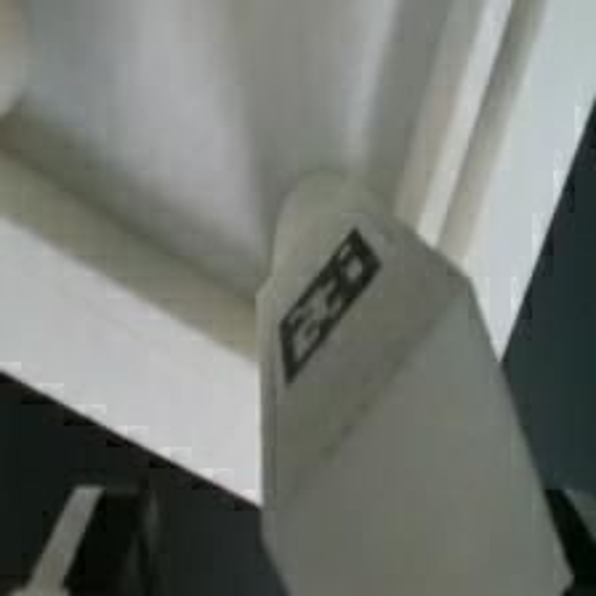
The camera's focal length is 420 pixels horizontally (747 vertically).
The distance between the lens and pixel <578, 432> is 16.9 cm.
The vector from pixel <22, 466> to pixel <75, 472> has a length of 2.0 cm.
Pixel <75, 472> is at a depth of 16.3 cm.
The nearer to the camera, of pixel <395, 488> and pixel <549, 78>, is pixel <395, 488>.
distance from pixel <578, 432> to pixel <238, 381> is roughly 13.8 cm
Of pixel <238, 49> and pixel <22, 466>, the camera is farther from pixel <22, 466>.
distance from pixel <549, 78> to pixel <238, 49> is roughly 8.8 cm
